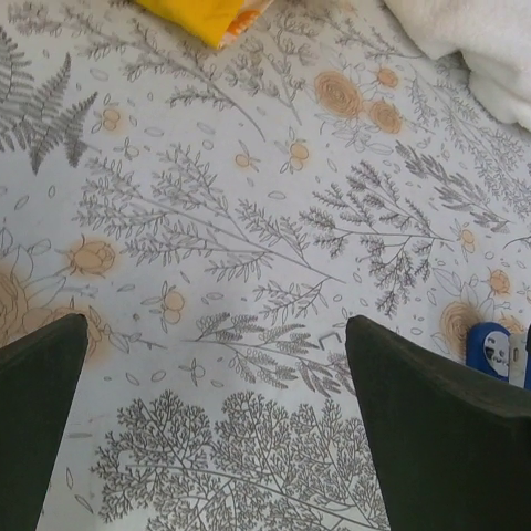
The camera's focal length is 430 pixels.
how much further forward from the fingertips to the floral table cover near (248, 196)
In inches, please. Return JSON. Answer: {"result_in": 4.5}
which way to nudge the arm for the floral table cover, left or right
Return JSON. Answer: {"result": "right"}
